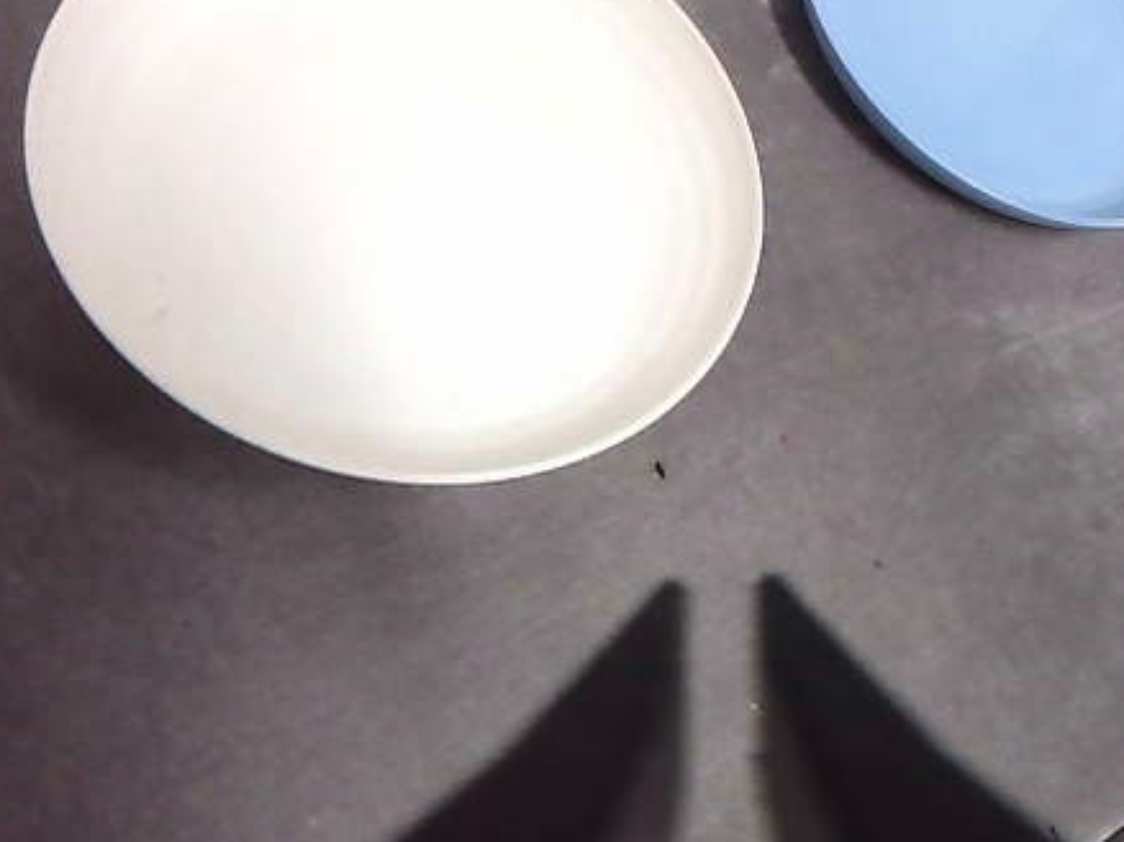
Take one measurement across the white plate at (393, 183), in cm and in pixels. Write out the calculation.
Physical size ≈ 20.2 cm
Opposite edges: (29, 171), (758, 171)
Apparent size = 758 − 29 = 729 px
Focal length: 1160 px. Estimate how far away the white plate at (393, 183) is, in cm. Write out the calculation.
Depth = focal length × physical size / apparent size = 1160 × 20.2 / 729 = 32.1 cm
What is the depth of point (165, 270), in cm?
30.8
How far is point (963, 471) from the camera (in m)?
0.39
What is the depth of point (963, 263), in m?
0.42
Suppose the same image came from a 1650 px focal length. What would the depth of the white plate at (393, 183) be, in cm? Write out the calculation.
Depth = focal length × physical size / apparent size = 1650 × 20.2 / 729 = 45.7 cm
